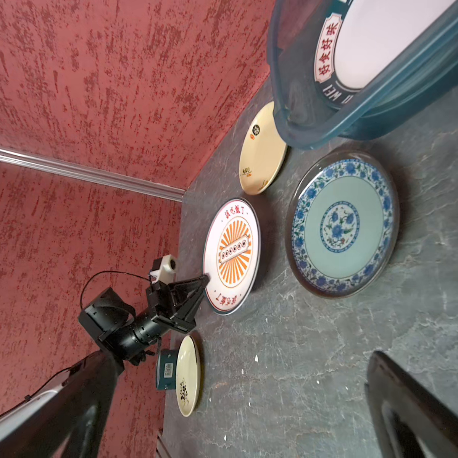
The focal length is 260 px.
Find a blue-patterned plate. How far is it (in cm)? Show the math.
Pixel: (344, 205)
Edge pixels: (334, 296), (350, 150)
Size in pixels = sqrt((350 - 334)^2 + (296 - 150)^2) = 147 px
Real size: about 14.6 cm
Distance from the camera = focal length * real size / size in pixels = 260 * 14.6 / 147 = 25.8 cm
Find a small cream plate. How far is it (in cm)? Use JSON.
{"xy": [263, 148], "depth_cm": 47.2}
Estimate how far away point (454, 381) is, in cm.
17.8
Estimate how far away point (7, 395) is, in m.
0.646
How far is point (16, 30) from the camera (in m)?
0.454
